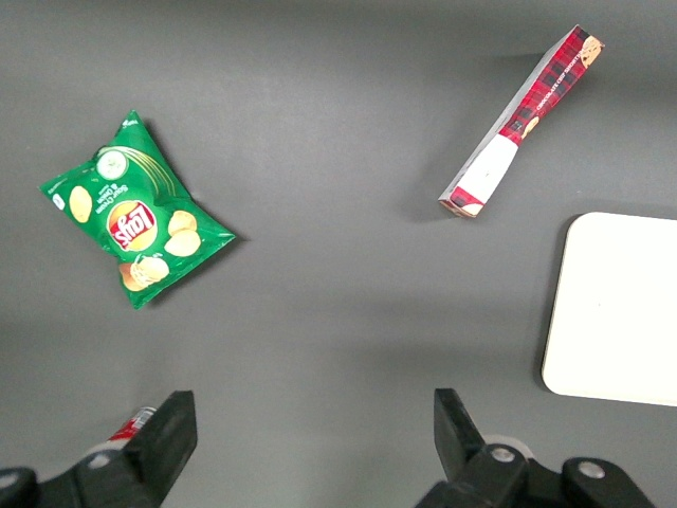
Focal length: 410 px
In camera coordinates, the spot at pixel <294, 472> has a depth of 63.0 cm.
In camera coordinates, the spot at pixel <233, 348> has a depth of 59.6 cm.
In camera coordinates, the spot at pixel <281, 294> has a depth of 58.2 cm.
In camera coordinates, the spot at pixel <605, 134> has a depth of 54.0 cm.
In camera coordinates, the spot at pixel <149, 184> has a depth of 50.7 cm.
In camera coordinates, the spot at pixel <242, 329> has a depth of 59.1 cm.
